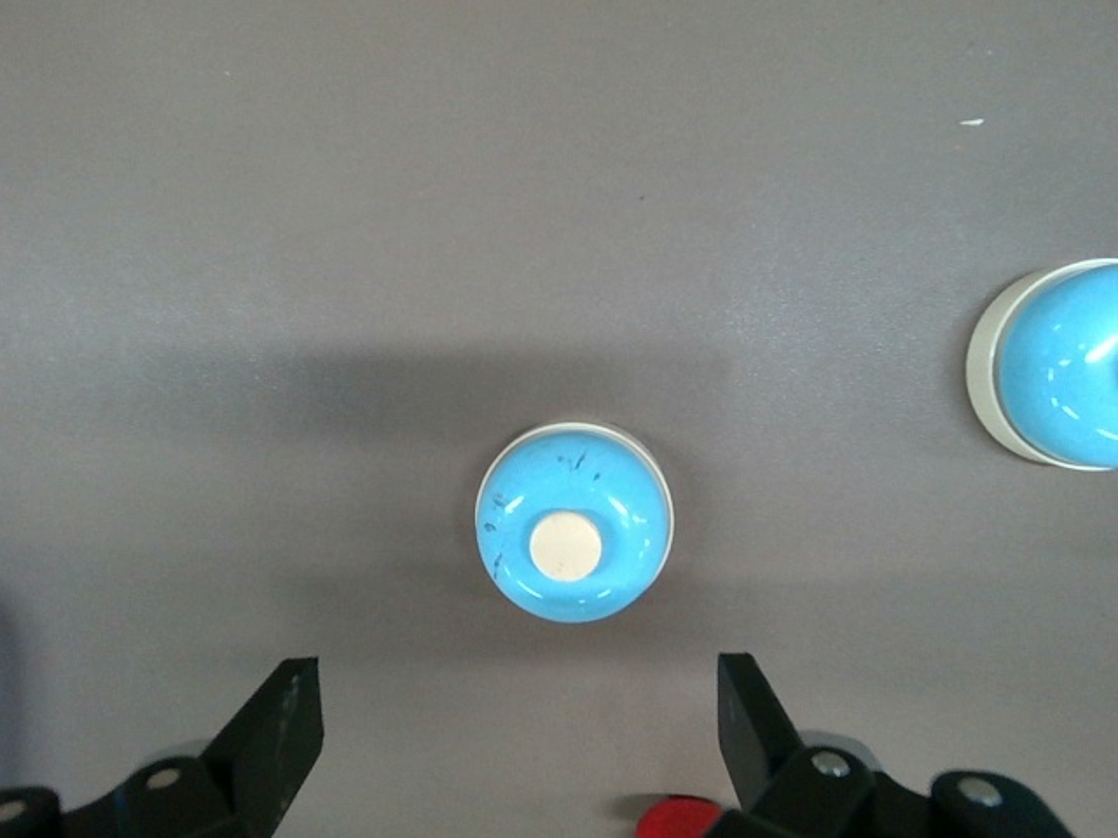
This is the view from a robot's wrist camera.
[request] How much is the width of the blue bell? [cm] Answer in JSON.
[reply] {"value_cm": 5.9}
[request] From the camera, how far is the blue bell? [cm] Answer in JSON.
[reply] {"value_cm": 18.6}
